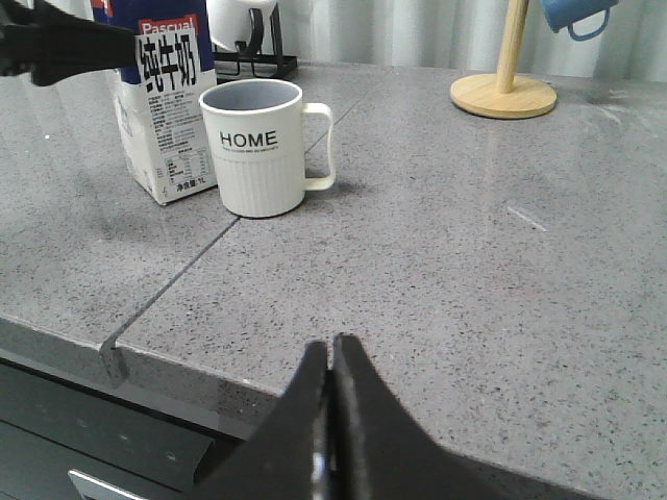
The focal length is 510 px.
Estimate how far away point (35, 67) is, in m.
0.348
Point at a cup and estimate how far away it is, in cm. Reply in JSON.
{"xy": [253, 117], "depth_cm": 38.5}
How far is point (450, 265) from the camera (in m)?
0.377
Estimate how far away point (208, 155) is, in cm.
46.9
